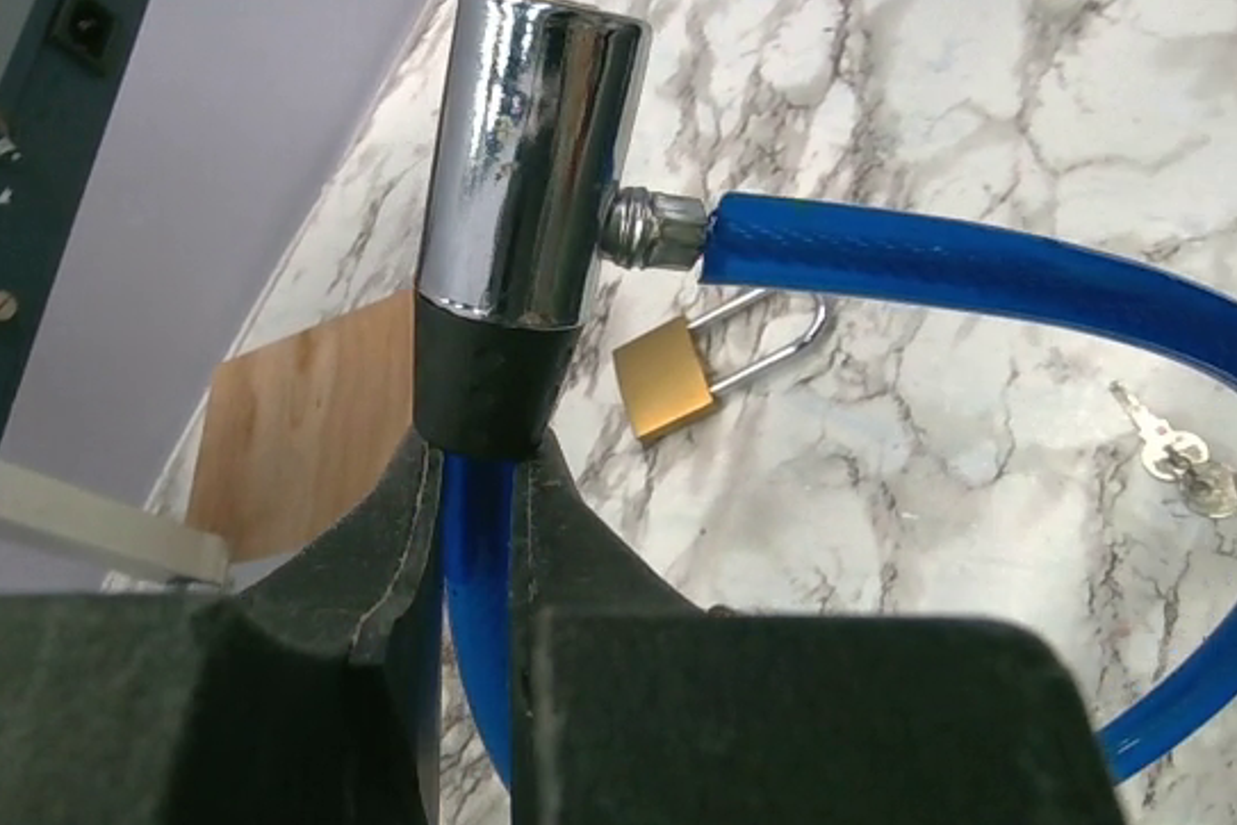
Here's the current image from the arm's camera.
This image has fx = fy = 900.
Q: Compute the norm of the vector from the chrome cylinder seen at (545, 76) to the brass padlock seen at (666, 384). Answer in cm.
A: It comes to 36.9 centimetres.
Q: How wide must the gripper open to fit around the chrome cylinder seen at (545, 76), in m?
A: I'd estimate 0.022 metres.
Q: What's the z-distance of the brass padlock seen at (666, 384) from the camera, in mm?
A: Depth: 460 millimetres.
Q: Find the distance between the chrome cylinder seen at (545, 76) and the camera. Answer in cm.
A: I'd say 10.1 centimetres.
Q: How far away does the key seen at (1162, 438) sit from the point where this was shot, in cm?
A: Maybe 33.5 centimetres.
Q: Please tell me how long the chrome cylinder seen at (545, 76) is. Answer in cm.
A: I'd guess 3.9 centimetres.
